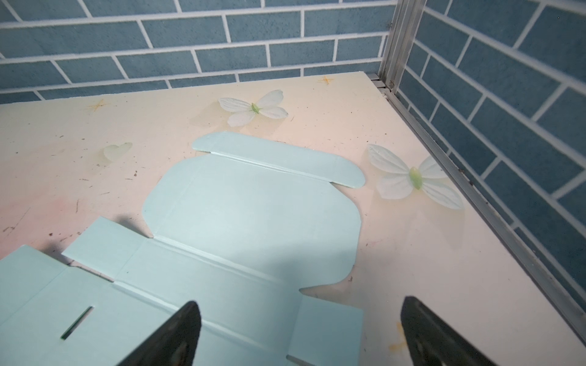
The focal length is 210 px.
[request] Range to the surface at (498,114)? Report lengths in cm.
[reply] 24.4 cm
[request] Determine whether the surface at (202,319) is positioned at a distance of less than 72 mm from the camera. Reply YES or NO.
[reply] NO
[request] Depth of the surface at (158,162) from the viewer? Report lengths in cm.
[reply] 25.3 cm
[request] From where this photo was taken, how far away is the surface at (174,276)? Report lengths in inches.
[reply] 6.6 in
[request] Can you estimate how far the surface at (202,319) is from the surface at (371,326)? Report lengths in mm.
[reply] 122 mm
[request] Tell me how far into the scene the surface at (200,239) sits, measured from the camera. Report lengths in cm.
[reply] 18.9 cm
